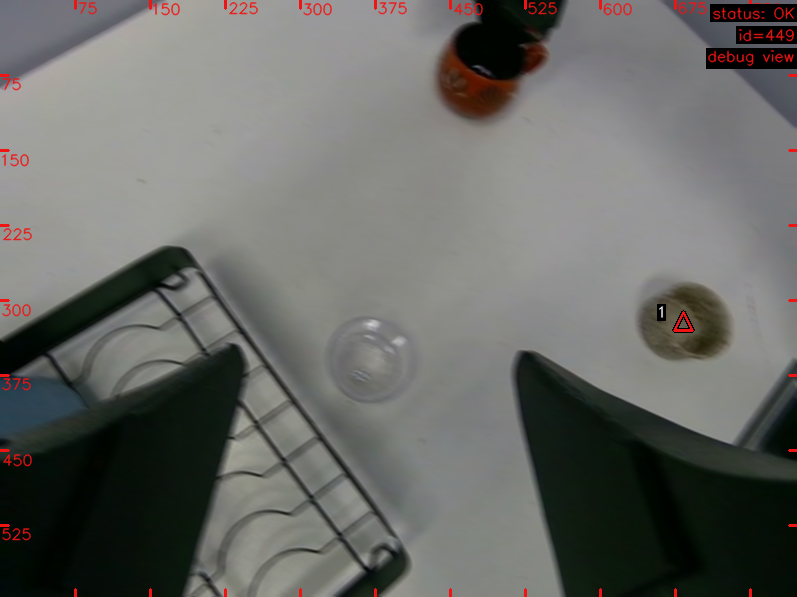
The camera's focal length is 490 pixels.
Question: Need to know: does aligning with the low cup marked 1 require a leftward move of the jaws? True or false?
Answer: False

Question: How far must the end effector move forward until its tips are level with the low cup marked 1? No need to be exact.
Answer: 8 inches

